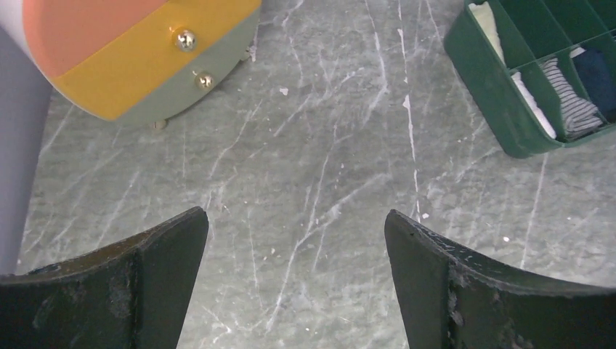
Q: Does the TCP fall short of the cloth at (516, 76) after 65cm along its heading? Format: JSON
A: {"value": false}
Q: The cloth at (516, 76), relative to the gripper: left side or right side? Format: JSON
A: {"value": "right"}
